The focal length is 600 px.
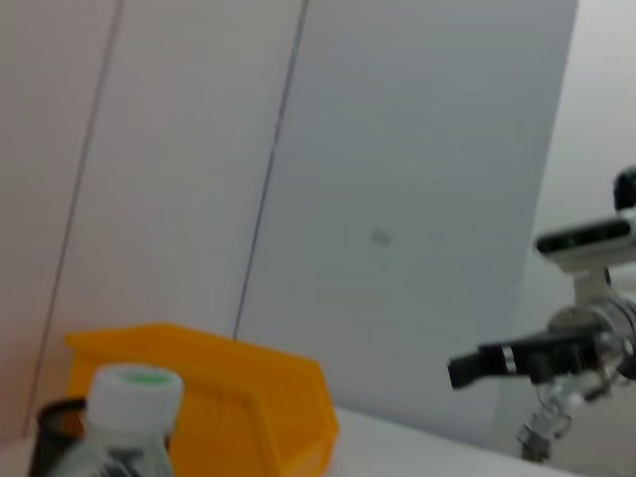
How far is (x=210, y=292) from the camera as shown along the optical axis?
0.836m

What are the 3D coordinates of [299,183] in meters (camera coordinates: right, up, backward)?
(-0.017, 0.087, -0.915)

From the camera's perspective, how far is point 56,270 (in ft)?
1.820

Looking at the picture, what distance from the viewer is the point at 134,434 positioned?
0.665 ft

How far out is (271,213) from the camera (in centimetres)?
92.7

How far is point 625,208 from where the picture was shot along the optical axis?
188.9cm

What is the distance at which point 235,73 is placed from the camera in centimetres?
77.8

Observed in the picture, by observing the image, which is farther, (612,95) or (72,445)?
(612,95)

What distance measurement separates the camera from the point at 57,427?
15.07 inches

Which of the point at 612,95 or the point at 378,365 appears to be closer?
the point at 378,365

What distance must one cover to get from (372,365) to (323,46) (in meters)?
0.479

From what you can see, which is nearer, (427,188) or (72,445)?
(72,445)

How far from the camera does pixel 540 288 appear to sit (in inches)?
89.40

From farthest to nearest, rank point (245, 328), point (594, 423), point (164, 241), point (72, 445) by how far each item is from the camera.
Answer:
point (594, 423), point (245, 328), point (164, 241), point (72, 445)

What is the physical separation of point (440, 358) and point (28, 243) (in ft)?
1.822

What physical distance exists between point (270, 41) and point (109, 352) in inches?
20.92

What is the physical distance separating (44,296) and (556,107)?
2.182 feet

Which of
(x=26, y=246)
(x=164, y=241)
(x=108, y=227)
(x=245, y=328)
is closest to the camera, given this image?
(x=26, y=246)

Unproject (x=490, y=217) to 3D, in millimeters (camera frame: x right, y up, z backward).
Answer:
(245, 32, -830)

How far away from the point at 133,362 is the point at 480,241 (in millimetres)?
521

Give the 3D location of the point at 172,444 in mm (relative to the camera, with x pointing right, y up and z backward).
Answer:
(-108, -159, -474)

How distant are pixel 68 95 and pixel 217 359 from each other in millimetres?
277

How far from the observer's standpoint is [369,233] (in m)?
0.879
